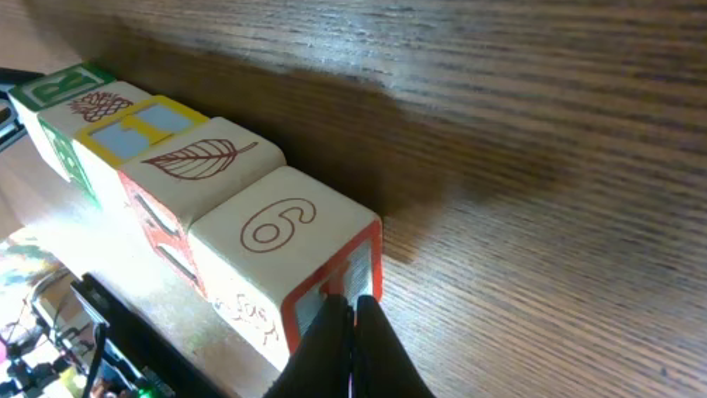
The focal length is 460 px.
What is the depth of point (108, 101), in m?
0.144
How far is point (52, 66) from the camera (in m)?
0.219
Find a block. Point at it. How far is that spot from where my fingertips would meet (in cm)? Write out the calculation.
Where the fingertips would meet: at (346, 316), depth ≈ 9.5 cm
Block: at (287, 242), depth ≈ 8.8 cm
Ahead = object depth − fingertip depth = 8.8 − 9.5 = -0.7 cm
Right of the fingertips ≈ -1.1 cm
Down from the fingertips ≈ -1.7 cm
Straight-line distance = √(ahead² + right² + down²) = √((-0.7)² + (-1.1)² + (-1.7)²) = 2.1 cm
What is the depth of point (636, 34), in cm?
5.7
